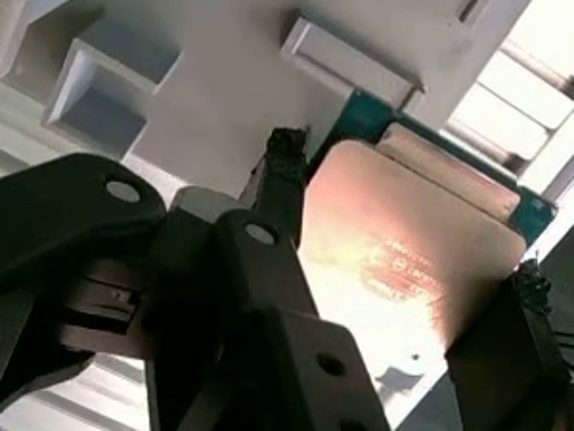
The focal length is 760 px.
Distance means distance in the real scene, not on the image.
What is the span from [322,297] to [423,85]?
0.19 metres

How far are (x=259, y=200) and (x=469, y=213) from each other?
3.9 cm

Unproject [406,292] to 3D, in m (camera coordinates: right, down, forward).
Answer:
(0.023, 0.015, 0.144)

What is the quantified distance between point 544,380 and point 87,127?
0.23m

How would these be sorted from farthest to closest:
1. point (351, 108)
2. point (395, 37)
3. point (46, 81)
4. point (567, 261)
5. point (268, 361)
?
point (567, 261) > point (46, 81) > point (395, 37) > point (351, 108) > point (268, 361)

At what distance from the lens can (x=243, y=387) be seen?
86mm

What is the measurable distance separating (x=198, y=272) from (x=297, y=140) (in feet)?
0.17

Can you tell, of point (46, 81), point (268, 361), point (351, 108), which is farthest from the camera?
point (46, 81)

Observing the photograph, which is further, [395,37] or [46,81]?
[46,81]

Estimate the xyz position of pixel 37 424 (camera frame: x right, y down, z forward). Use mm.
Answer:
(-139, 117, 424)

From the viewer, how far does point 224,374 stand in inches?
3.60

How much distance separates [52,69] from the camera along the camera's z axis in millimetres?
327

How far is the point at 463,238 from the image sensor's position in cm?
13.8

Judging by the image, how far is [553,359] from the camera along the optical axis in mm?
125

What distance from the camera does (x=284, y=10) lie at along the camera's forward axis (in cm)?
30.7

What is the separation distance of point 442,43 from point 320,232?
19.0 cm

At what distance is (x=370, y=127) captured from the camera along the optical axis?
0.14 meters

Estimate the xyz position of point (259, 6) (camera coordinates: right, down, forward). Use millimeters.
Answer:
(-10, -81, 307)

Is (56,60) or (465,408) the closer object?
(465,408)

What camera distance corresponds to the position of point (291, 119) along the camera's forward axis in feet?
1.07

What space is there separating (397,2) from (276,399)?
0.25 meters

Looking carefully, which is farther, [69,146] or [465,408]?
[69,146]

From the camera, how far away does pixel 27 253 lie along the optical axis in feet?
0.29
